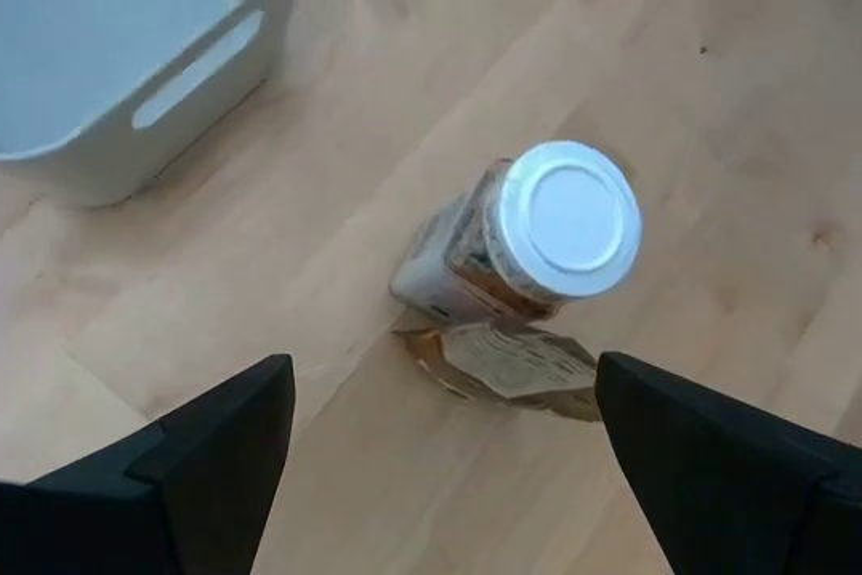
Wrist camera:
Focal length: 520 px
Is a right pan the correct fix for the shallow grey rectangular tray at (64, 87) being off-centre?
Answer: no
Taking the top-left corner as the origin, which would have the minimum y pixel coordinate, the white-capped jar at (527, 247) or the brown packet at (500, 361)?
Answer: the white-capped jar
